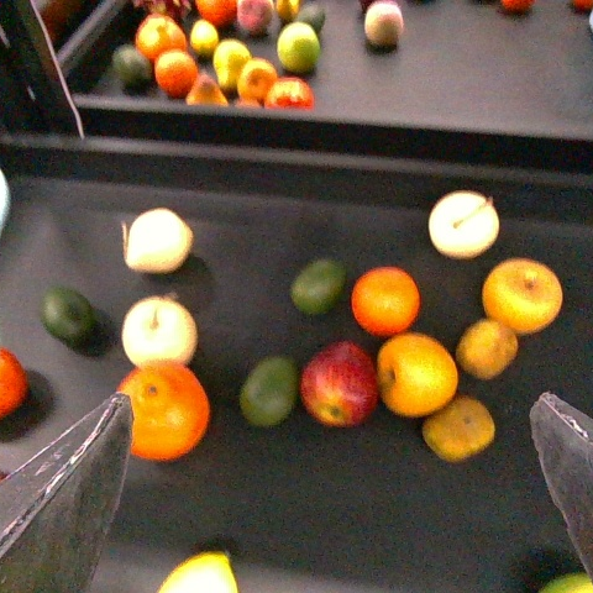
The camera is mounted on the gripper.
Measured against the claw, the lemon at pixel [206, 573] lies left.
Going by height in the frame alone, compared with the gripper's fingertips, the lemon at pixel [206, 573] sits lower.
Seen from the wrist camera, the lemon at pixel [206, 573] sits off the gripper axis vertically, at 33.2cm down.
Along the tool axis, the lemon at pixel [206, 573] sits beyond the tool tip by 16.4cm.
